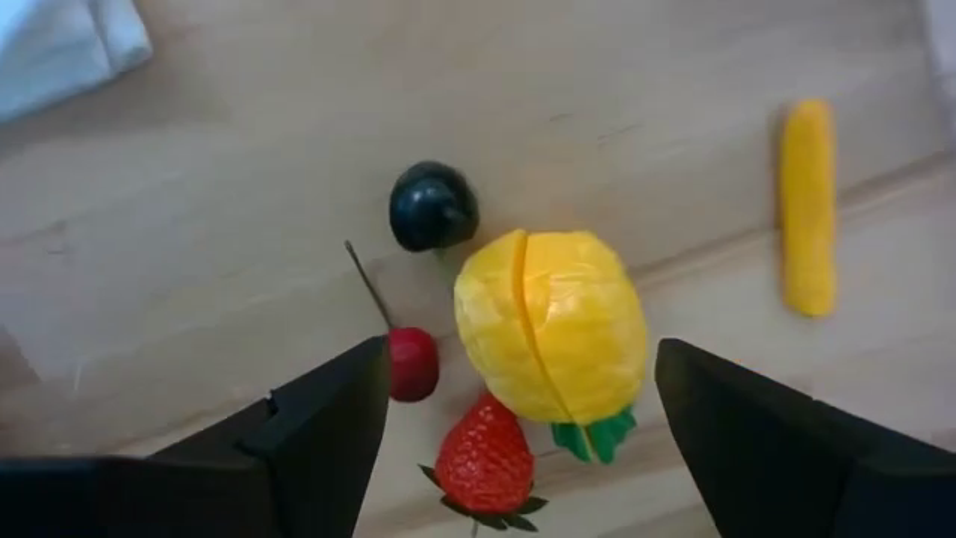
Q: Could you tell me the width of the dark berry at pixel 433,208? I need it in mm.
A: 24 mm
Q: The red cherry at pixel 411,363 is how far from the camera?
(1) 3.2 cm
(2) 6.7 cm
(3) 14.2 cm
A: (3)
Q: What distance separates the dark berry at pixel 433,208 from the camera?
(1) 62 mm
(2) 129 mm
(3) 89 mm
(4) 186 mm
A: (2)
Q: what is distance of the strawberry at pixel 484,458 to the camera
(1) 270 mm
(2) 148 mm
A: (2)
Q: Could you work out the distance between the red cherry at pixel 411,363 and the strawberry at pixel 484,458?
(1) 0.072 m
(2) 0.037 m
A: (2)
